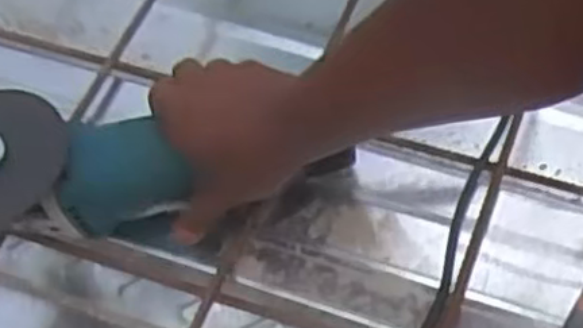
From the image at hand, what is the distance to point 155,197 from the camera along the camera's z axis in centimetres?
58.2

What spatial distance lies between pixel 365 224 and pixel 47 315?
24.4 centimetres

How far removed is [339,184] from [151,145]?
129 mm

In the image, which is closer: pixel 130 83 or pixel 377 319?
pixel 377 319

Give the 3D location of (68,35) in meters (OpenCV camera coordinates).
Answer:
(-0.183, -0.105, 0.787)

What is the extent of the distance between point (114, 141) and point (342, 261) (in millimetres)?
164

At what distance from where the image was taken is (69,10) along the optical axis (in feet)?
2.61

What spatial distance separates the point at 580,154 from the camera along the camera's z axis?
670 mm

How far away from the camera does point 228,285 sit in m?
0.60

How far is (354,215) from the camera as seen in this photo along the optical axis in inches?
24.30

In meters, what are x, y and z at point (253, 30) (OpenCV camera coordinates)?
(-0.031, -0.111, 0.774)

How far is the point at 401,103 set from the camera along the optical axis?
0.43 metres

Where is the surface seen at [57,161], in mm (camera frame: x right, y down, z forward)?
(-140, -1, 572)

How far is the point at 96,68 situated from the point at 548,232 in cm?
35.2

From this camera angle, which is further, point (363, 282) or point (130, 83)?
point (130, 83)

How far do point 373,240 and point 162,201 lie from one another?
0.14m

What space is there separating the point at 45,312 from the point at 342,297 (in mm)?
229

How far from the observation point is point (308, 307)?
58.7cm

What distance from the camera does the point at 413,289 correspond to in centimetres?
58.2

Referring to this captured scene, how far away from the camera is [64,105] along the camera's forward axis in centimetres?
69.7
